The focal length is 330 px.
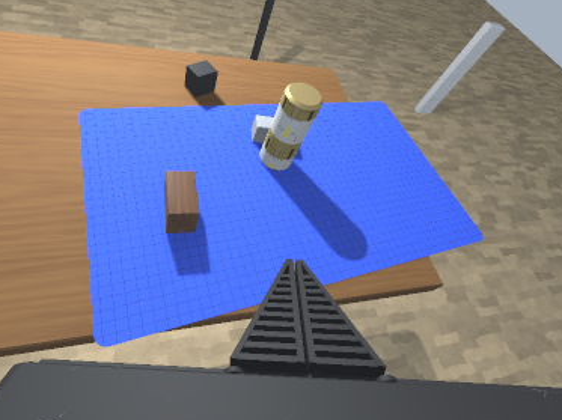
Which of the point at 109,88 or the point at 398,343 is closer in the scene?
the point at 109,88

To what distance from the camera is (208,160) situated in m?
0.483

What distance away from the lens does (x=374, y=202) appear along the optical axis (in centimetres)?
54.7

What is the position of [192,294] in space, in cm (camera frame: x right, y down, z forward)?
(-10.3, 9.5, 37.5)

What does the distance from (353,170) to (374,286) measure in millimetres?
203

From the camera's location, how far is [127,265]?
1.204 ft

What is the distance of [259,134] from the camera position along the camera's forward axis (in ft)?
1.705

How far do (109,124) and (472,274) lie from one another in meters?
1.868

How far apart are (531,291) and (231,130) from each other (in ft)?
6.558

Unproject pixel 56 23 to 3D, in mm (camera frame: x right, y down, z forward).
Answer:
(-1362, -1133, 1805)

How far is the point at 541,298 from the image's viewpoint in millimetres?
1860

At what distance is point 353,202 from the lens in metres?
0.532

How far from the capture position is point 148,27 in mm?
2053

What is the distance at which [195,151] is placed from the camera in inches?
19.04

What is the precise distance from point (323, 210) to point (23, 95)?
18.56 inches
